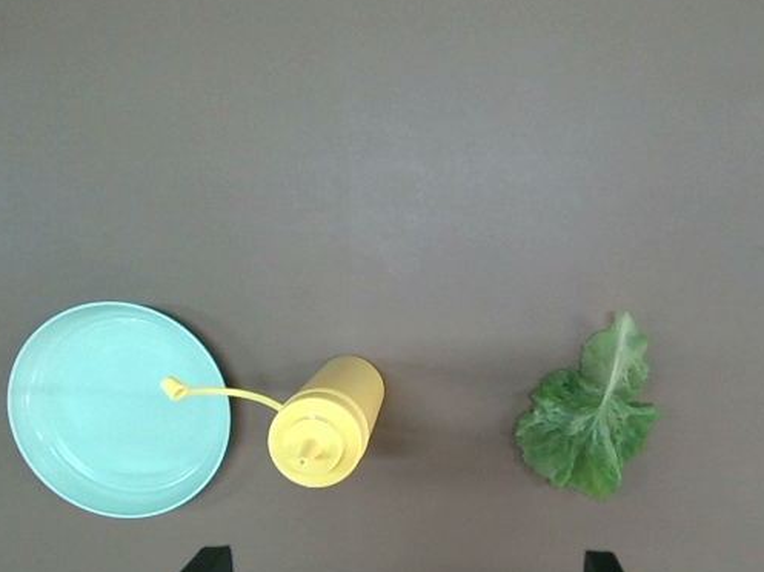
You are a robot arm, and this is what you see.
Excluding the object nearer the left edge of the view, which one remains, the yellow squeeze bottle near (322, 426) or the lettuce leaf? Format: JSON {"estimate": "the lettuce leaf"}
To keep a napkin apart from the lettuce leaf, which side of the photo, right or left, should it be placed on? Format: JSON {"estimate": "left"}
